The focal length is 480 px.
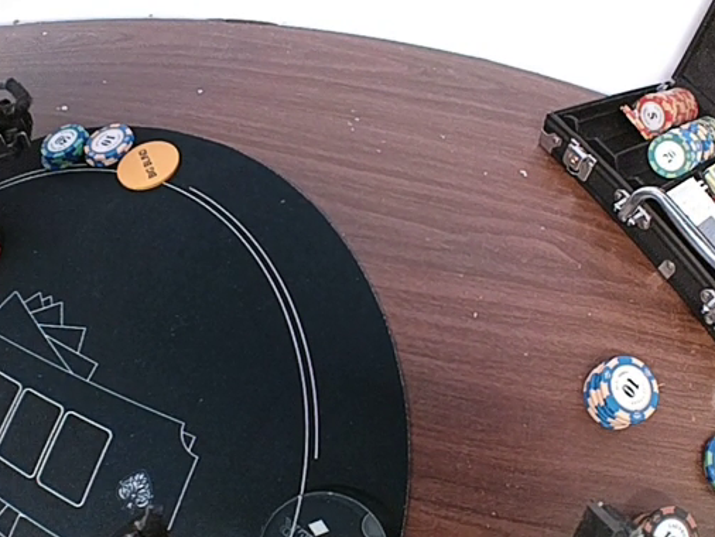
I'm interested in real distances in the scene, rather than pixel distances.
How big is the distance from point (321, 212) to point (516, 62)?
11.86 inches

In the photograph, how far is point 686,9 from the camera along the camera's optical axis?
0.345m

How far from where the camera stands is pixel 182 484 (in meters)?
0.210

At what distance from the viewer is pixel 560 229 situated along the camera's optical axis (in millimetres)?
317

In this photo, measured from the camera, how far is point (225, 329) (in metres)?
0.260

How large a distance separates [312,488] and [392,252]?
5.89 inches

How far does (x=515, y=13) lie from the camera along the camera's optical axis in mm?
416

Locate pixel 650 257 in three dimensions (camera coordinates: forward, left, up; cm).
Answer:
(30.4, -21.3, 0.9)

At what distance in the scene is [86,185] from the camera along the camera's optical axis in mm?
318

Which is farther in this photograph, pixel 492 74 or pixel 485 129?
pixel 492 74

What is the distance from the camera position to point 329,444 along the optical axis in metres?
0.227

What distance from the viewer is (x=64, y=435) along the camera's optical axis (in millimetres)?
217

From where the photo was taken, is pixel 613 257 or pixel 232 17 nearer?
pixel 613 257

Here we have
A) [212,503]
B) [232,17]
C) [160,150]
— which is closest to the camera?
[212,503]

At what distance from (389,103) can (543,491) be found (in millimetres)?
312

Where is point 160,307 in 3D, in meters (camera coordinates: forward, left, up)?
(0.265, 0.116, -0.022)

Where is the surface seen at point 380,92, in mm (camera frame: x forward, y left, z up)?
(394, -19, 151)

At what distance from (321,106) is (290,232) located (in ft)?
0.447

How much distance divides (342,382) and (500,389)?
0.087 m

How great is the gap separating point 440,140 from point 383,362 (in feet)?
0.628

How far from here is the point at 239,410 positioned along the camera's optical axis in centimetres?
23.4

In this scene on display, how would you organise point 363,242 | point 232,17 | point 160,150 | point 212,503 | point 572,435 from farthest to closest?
point 232,17 → point 160,150 → point 363,242 → point 572,435 → point 212,503
